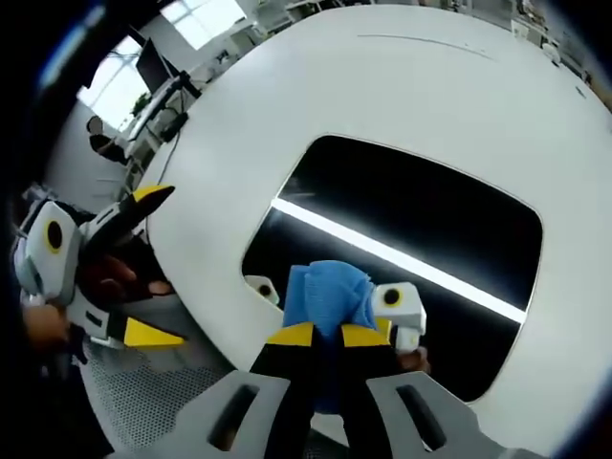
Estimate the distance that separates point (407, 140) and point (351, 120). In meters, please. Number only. 0.066
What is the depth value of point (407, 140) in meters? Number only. 0.159
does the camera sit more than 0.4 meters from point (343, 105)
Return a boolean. false
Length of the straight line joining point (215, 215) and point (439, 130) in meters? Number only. 0.256
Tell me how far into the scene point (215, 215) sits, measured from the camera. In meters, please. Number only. 0.213
